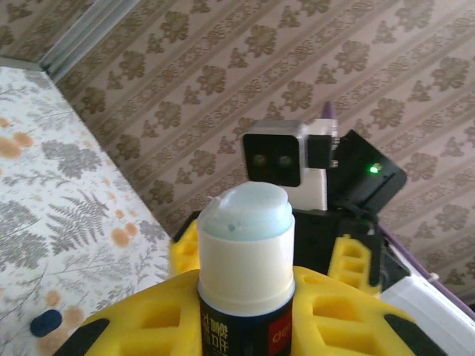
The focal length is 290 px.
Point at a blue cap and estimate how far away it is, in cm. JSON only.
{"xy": [48, 322], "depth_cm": 34.8}
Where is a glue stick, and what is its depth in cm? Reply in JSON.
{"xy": [246, 285], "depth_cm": 6.2}
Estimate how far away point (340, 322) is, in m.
0.061
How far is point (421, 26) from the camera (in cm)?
56.8
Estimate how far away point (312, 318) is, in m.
0.063
